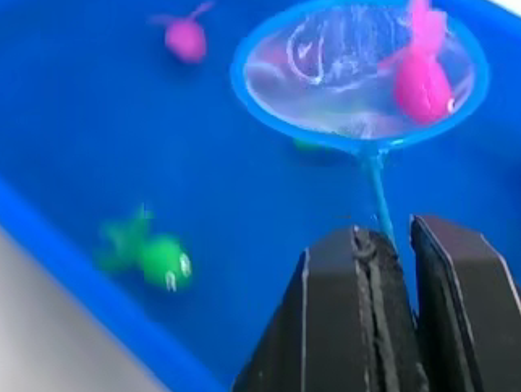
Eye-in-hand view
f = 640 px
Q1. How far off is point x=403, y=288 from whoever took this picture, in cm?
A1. Looks like 7.4 centimetres.

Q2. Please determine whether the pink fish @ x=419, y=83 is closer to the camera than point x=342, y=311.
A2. no

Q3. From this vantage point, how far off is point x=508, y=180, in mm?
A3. I'd estimate 264 millimetres.

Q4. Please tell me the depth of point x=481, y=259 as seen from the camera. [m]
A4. Approximately 0.071 metres.

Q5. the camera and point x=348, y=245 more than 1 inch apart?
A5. yes

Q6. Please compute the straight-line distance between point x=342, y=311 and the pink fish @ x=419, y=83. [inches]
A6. Around 5.6 inches, point to point.

